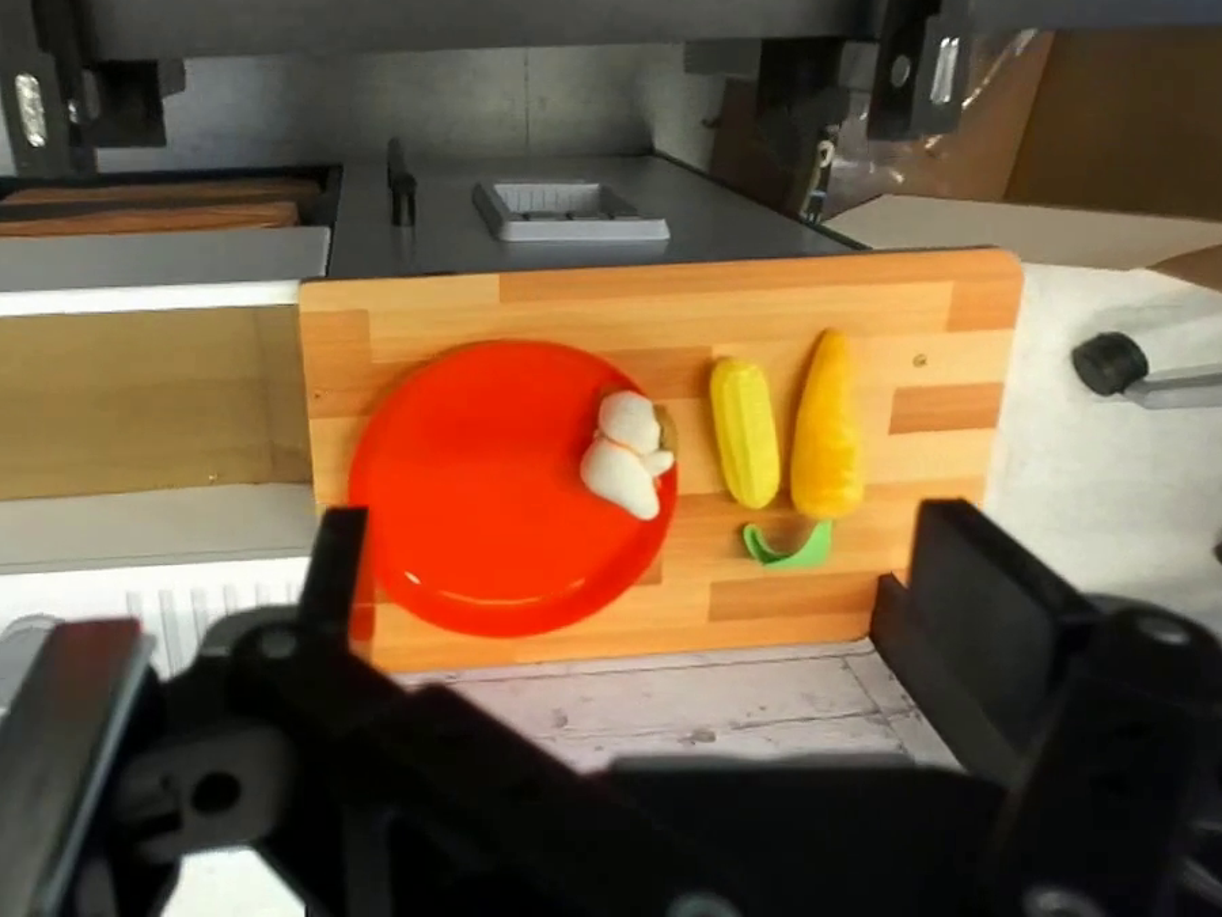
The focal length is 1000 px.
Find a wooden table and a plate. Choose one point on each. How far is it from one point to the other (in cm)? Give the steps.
Wooden table: pixel (412, 311), depth ~ 53.2 cm
Plate: pixel (478, 482), depth ~ 56.5 cm
Offset in the image plane ~ 10.0 cm
Depth offset = 56.5 - 53.2 = 3.3 cm
Straight-line distance = sqrt(offset in the image plane**2 + depth offset**2) = sqrt(10.0**2 + 3.3**2) = 10.5 cm
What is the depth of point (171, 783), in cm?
9.9
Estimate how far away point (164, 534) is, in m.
0.620
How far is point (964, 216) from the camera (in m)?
0.836
